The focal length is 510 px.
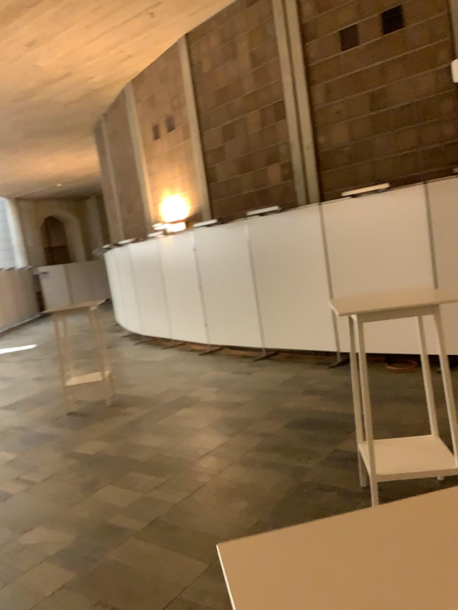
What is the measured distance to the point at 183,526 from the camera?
2963 mm

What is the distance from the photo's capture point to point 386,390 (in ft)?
15.7

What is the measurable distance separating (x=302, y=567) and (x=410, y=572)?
124 millimetres

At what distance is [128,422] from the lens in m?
4.94

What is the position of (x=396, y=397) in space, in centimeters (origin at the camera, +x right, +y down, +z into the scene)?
(148, 88, 452)

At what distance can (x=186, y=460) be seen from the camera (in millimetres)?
3889

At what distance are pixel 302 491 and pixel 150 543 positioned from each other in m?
0.97

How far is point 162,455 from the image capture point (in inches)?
159

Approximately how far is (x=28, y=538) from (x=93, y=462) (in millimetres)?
1048

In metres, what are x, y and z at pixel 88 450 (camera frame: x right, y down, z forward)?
(-1.19, 1.30, 4.37)

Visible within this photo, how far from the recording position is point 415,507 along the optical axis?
0.72 meters

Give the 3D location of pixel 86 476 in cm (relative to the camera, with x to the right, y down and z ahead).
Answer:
(-107, 134, 385)

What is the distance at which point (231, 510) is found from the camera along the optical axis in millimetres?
3094

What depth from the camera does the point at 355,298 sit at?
2863 millimetres

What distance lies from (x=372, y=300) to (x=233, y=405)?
251cm

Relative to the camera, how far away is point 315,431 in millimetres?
4094
